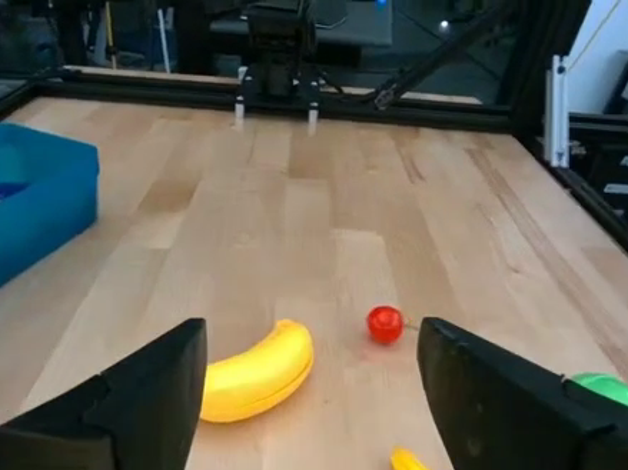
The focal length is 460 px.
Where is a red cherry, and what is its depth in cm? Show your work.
Position in the image: (385, 319)
Edge pixels: (386, 306), (386, 343)
Size in the image = 343 - 306 = 37 px
Real size ≈ 2.5 cm
Distance from the camera = focal length × real size / size in the image = 460 × 2.5 / 37 = 31.1 cm
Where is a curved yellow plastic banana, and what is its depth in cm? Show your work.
Position in the image: (252, 379)
Edge pixels: (241, 354), (274, 405)
Size in the image = √((274 - 241)² + (405 - 354)²) = 61 px
Real size ≈ 3.3 cm
Distance from the camera = focal length × real size / size in the image = 460 × 3.3 / 61 = 24.9 cm
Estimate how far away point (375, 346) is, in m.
0.318
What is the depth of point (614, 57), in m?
2.978
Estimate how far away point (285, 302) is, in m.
0.350
